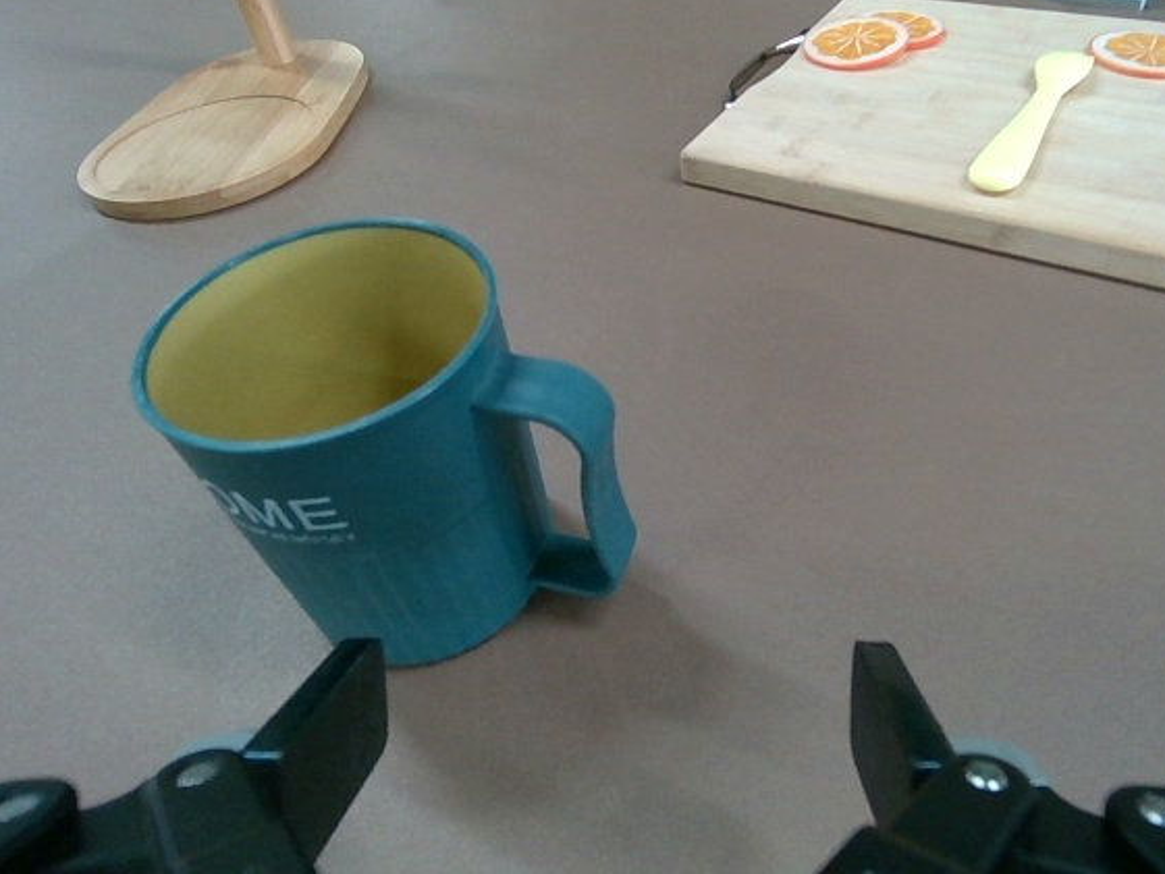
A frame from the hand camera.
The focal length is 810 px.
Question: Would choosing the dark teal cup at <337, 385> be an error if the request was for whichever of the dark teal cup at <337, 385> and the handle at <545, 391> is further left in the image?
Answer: No.

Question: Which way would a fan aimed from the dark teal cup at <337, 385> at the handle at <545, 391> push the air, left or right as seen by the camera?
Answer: Right.

